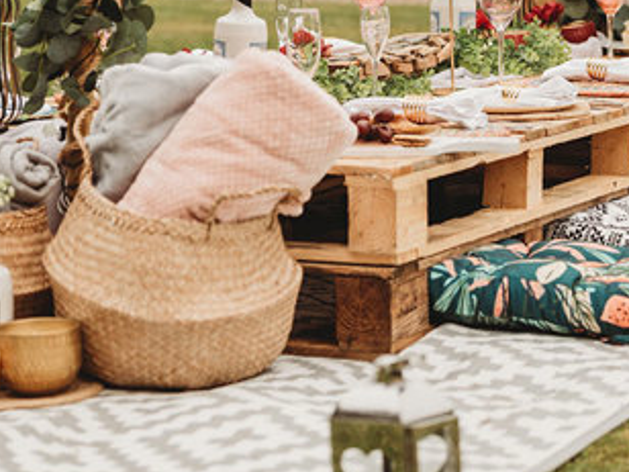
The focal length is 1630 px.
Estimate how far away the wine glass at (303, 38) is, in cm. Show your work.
Edges: (310, 8), (310, 78)
Actual span ~ 19.6 cm
Span in pixels = 78 - 8 = 70 px
Depth = focal length * actual span / span in pixels = 1630 * 19.6 / 70 = 456.4 cm
